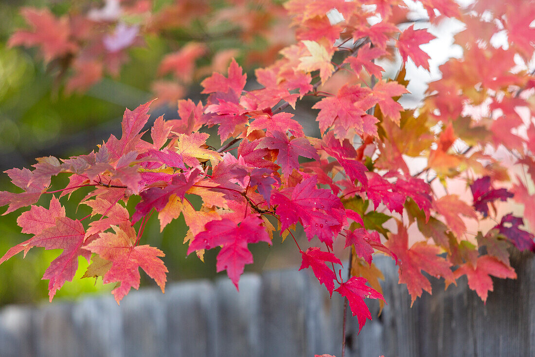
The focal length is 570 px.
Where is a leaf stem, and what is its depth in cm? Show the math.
Position in the image: (345, 305)
Opposite edges: (342, 356), (351, 246)
Apparent size = sqrt((351 - 342)^2 + (356 - 246)^2) = 110 px
Actual size: about 16.5 cm
Depth = focal length * actual size / apparent size = 570 * 16.5 / 110 = 85.5 cm
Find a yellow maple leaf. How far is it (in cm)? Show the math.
Position in the image: (196, 149)
Opposite edges: (178, 140), (219, 161)
Apparent size = sqrt((219 - 178)^2 + (161 - 140)^2) = 46 px
Actual size: about 5.9 cm
Depth = focal length * actual size / apparent size = 570 * 5.9 / 46 = 73.1 cm
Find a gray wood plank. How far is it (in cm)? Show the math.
Position in the image: (191, 319)
Opposite edges: (190, 356), (192, 282)
Apparent size = sqrt((192 - 190)^2 + (356 - 282)^2) = 74 px
Actual size: about 20.2 cm
Depth = focal length * actual size / apparent size = 570 * 20.2 / 74 = 155.6 cm
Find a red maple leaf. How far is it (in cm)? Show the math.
Position in the image: (417, 262)
Opposite edges: (394, 234), (430, 293)
Apparent size = sqrt((430 - 394)^2 + (293 - 234)^2) = 69 px
Actual size: about 10.8 cm
Depth = focal length * actual size / apparent size = 570 * 10.8 / 69 = 89.2 cm
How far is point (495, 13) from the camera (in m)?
1.015
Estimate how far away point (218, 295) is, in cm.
151.5
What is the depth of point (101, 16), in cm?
174.4
